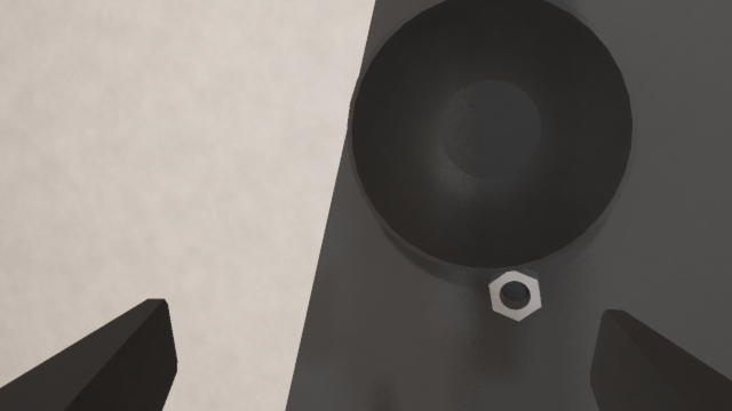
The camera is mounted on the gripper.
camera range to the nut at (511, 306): 0.40 meters.
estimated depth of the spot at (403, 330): 0.43 meters.
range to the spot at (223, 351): 1.35 meters.
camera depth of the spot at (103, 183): 1.36 meters.
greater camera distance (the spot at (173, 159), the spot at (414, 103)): The spot at (173, 159).
